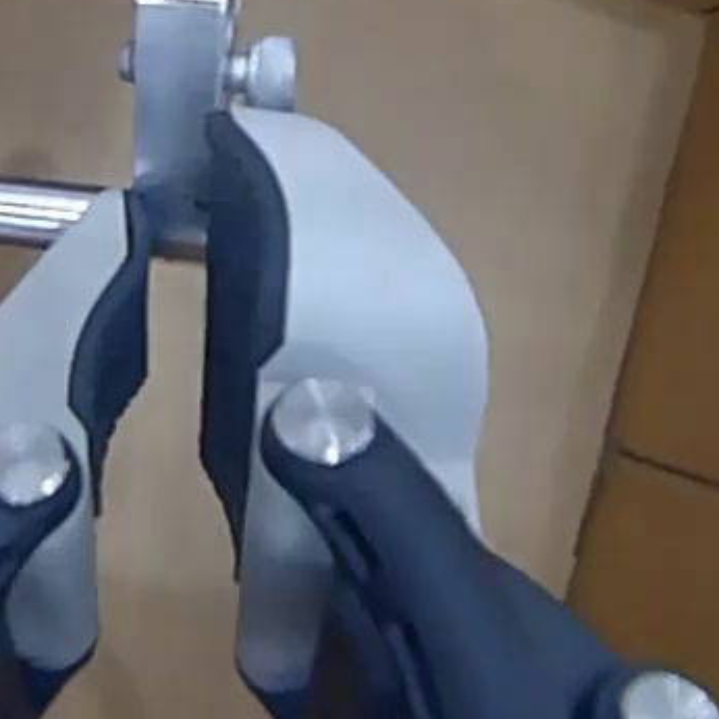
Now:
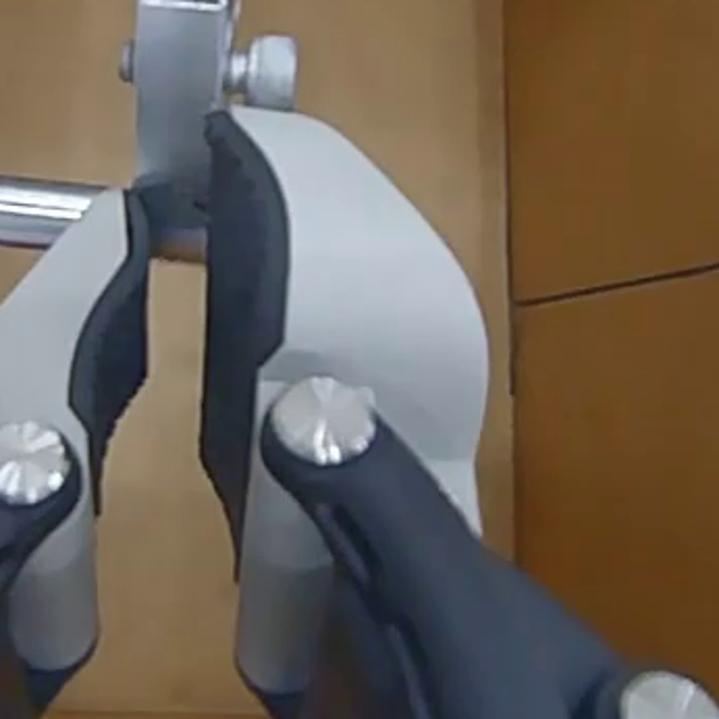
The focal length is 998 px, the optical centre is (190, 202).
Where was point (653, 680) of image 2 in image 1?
on the gripper
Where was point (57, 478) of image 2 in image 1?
on the gripper
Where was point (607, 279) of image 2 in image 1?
out of view
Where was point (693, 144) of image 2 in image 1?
out of view
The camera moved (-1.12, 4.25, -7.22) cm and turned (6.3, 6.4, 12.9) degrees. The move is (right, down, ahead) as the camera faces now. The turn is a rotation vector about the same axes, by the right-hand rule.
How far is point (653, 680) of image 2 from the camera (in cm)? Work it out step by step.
Match in image 1: it moves with the camera, so can't triangulate
Depth ≈ 7.0 cm
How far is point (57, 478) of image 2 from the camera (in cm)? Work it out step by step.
Match in image 1: it moves with the camera, so can't triangulate
Depth ≈ 8.3 cm
